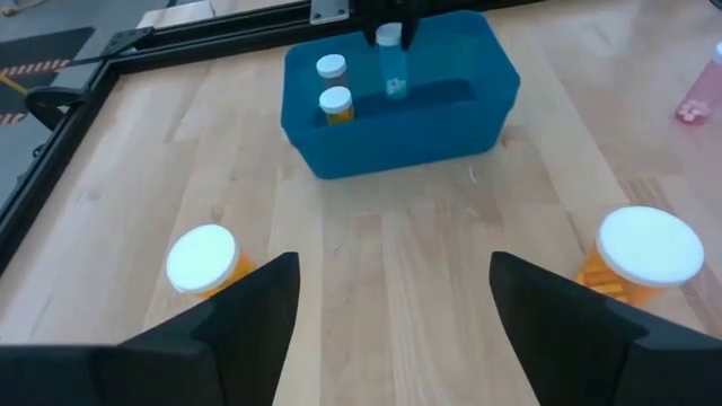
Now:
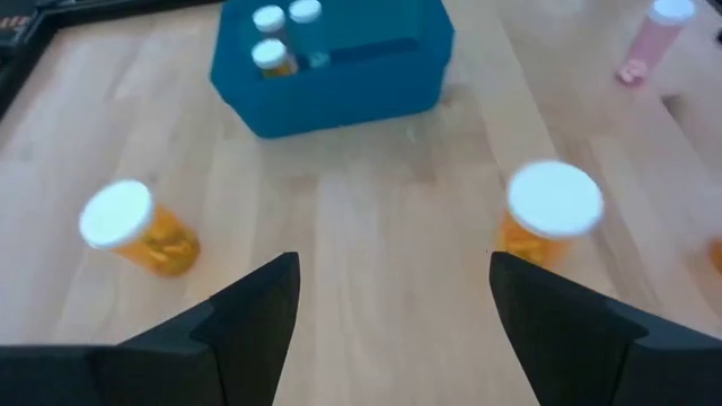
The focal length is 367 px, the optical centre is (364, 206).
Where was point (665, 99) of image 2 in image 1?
out of view
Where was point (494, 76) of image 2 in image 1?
[549, 116]
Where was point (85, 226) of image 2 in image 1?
[171, 270]
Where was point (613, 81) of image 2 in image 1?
[673, 121]
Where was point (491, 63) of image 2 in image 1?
[544, 104]
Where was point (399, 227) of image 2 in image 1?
[470, 268]
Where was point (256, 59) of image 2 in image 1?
[323, 103]
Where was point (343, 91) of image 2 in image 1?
[408, 134]
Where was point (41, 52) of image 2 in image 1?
[105, 97]
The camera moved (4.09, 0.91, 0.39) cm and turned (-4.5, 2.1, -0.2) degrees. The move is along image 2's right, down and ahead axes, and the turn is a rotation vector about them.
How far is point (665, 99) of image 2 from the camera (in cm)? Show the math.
In image 1: out of view, so can't triangulate
Depth ≈ 28.9 cm
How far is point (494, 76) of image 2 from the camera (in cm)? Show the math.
In image 1: (549, 116)
Lens distortion: small
With the camera's turn undone = (549, 116) rotated by (4.5, -2.1, 0.2) degrees = (537, 87)
Disparity in x = 537 − 494 = 43 px
Pixels from centre = 537 − 364 = 173 px
Depth = (focal length × move right − pixels from centre × move ahead) / disparity = (367 × 4.09 − 173 × 0.39) / 43 = (1501.03 − 67.47) / 43 = 1433.56 / 43 = 33.3 cm
